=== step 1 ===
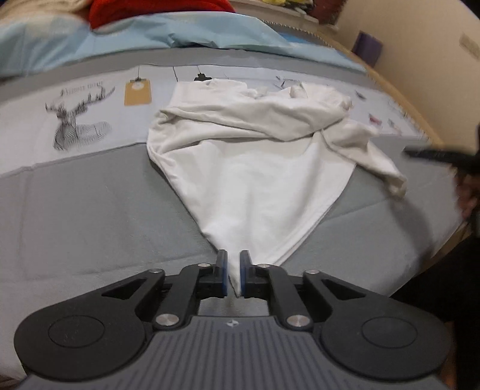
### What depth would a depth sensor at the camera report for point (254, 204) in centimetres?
31.1 cm

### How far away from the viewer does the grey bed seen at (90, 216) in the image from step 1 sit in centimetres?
25.4 cm

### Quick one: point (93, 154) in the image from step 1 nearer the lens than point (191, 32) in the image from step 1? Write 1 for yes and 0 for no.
1

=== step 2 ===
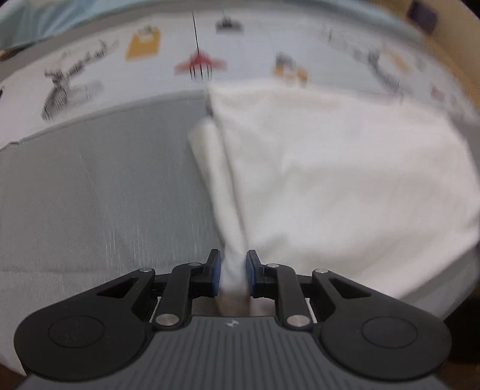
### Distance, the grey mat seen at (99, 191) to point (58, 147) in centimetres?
11.3 cm

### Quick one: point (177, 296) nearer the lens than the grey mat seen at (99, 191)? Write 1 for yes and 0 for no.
1

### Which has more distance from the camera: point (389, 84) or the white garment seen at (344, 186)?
Point (389, 84)

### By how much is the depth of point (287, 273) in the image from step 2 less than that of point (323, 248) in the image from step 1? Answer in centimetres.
20.2 cm

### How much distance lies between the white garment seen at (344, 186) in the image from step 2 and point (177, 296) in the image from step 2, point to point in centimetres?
18.5 cm

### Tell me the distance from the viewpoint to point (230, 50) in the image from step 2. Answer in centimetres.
30.9 cm

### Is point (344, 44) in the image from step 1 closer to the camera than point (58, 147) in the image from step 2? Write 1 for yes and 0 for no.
0

